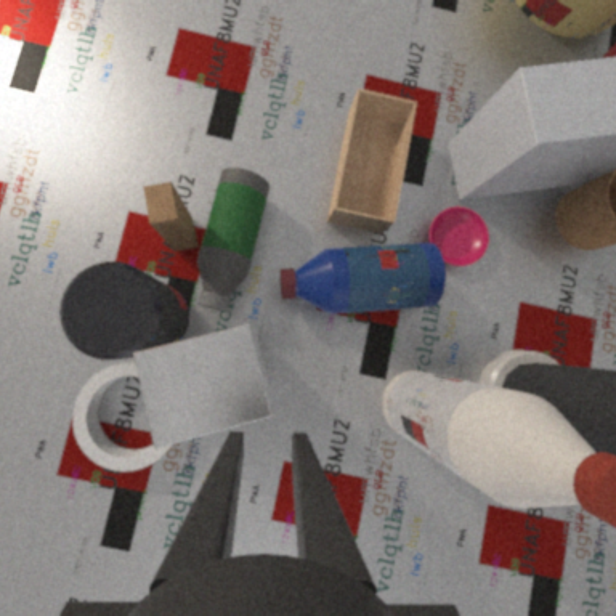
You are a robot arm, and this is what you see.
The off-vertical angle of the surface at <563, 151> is 0 degrees.
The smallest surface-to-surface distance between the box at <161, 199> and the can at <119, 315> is 3.8 cm.
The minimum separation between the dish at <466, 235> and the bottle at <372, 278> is 1.6 cm.
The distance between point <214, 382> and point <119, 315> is 10.3 cm.
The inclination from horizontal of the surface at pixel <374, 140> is 0 degrees.
